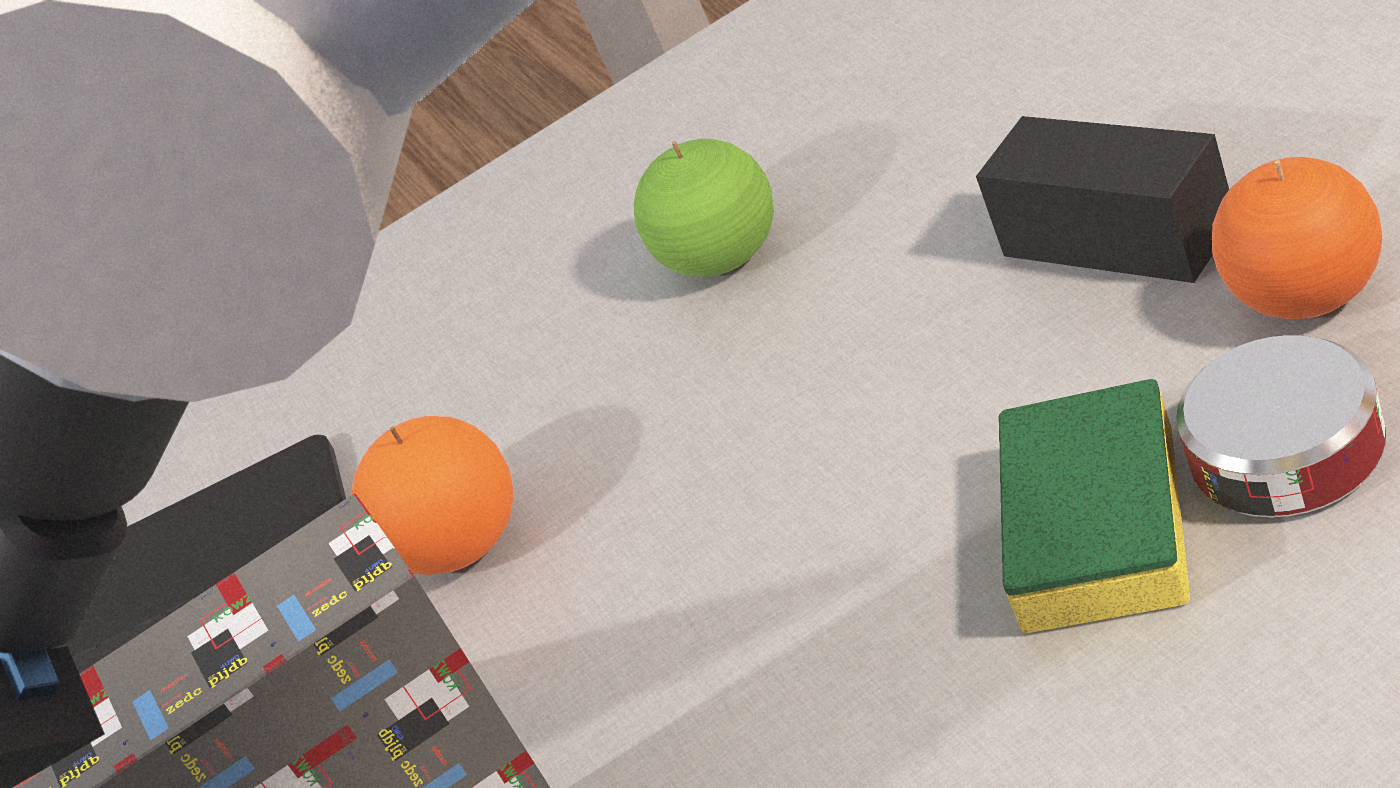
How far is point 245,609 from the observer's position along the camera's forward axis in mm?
830

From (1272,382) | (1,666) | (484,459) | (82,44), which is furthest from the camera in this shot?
(484,459)

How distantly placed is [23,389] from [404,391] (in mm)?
725

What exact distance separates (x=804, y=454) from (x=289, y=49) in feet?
2.184

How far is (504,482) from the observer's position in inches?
43.13

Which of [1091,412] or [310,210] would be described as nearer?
[310,210]

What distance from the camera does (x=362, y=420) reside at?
1.245 m

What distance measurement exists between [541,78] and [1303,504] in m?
1.951

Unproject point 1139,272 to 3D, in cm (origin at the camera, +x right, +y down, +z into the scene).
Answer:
(21.8, -6.0, 109.4)

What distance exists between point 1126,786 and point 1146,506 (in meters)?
0.126

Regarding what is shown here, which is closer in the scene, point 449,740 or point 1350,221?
point 449,740

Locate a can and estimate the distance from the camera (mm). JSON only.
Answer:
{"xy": [1282, 426], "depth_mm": 936}

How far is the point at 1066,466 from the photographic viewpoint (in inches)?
38.19

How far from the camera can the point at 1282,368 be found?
0.961 m

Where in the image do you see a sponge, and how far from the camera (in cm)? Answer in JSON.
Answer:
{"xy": [1090, 508], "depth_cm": 94.6}

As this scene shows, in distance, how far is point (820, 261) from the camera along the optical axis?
3.938 ft

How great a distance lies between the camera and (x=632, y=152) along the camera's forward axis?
1352 mm

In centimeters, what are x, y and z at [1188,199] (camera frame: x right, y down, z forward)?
(23.4, -9.3, 105.8)

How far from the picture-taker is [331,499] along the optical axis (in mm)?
1180
